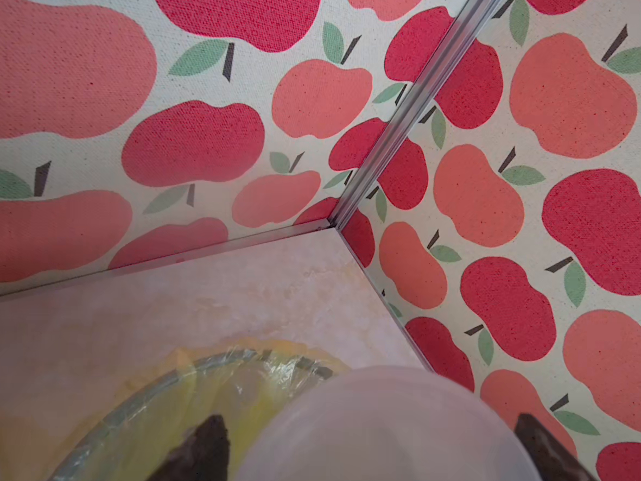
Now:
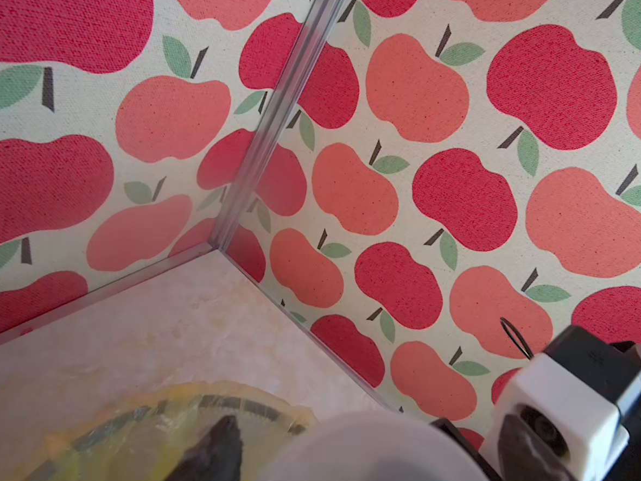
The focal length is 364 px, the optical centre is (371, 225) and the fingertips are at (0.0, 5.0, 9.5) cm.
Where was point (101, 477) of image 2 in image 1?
[210, 398]
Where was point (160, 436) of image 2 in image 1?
[260, 381]
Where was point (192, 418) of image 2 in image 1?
[288, 374]
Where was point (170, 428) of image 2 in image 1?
[269, 376]
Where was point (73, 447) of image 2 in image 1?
[193, 365]
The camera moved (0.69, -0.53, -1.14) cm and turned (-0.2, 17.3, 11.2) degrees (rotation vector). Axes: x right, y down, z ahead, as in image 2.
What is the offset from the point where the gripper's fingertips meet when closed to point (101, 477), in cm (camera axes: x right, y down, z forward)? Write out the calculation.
Same point in image 1: (210, 398)
Lens distortion: small
Corrected for the turn = (210, 398) rotated by (0.2, -17.3, -11.2) degrees = (103, 475)
Shift in x = 103 - 101 = 2 px, too small to triangulate
Estimated depth: about 20.9 cm
Right of the camera: about -15.5 cm
Down from the camera: about 13.6 cm
Offset = (right, down, depth) - fingertips = (-15.5, 13.6, 20.9) - (0.0, 5.0, 9.5) = (-15.5, 8.6, 11.4) cm
If I closed now, would that point be between the fingertips? no
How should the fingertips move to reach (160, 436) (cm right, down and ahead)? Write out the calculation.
Same point in image 1: (260, 381)
Lens distortion: small
Corrected for the turn = (260, 381) rotated by (0.2, -17.3, -11.2) degrees = (164, 434)
Shift in x = 164 - 160 = 4 px, too small to triangulate
Estimated depth: about 22.6 cm
Right of the camera: about -13.1 cm
Down from the camera: about 12.2 cm
Offset = (right, down, depth) - fingertips = (-13.1, 12.2, 22.6) - (0.0, 5.0, 9.5) = (-13.1, 7.2, 13.1) cm
If I closed now, would that point be between the fingertips? no
